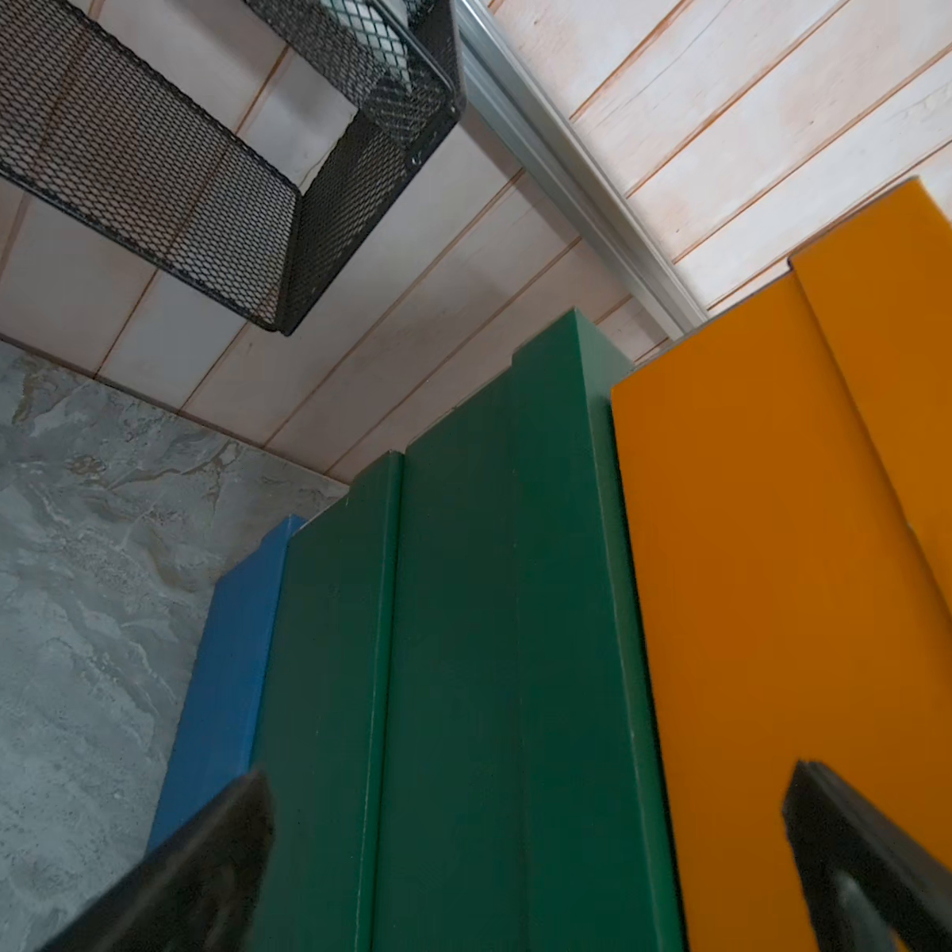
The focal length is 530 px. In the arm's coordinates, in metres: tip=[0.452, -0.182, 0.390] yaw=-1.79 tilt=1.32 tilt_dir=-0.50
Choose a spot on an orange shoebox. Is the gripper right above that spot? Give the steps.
Orange shoebox: pixel (854, 619)
Where the gripper would land: (17, 923)
Offset right in the picture ≈ 0.062 m
Offset up in the picture ≈ 0.037 m
Picture right, in the arm's axes = (cos(yaw), sin(yaw)) = (cos(-1.79), sin(-1.79)) = (-0.217, -0.976)
Picture up, in the arm's axes = (-sin(yaw), cos(yaw)) = (0.976, -0.217)
Move = offset right × picture right + offset up × picture up = 0.062 × (-0.217, -0.976) + 0.037 × (0.976, -0.217) = (0.023, -0.069) m
Goal = tip + move = (0.452, -0.182) + (0.023, -0.069) = (0.475, -0.251) m
Length of the move = √(0.023² + (-0.069)²) = 0.073 m
Lined up (within 0.02 m)? 0.073 ≥ 0.02, so no
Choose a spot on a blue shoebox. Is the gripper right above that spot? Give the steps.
Blue shoebox: pixel (228, 660)
Where the gripper would land: (17, 923)
Offset right in the picture ≈ 0.035 m
Offset up in the picture ≈ 0.130 m
Picture right, in the arm's axes = (cos(yaw), sin(yaw)) = (cos(-1.79), sin(-1.79)) = (-0.217, -0.976)
Picture up, in the arm's axes = (-sin(yaw), cos(yaw)) = (0.976, -0.217)
Move = offset right × picture right + offset up × picture up = 0.035 × (-0.217, -0.976) + 0.130 × (0.976, -0.217) = (0.119, -0.062) m
Goal = tip + move = (0.452, -0.182) + (0.119, -0.062) = (0.571, -0.244) m
Length of the move = √(0.119² + (-0.062)²) = 0.134 m
Lined up (within 0.02 m)? 0.134 ≥ 0.02, so no
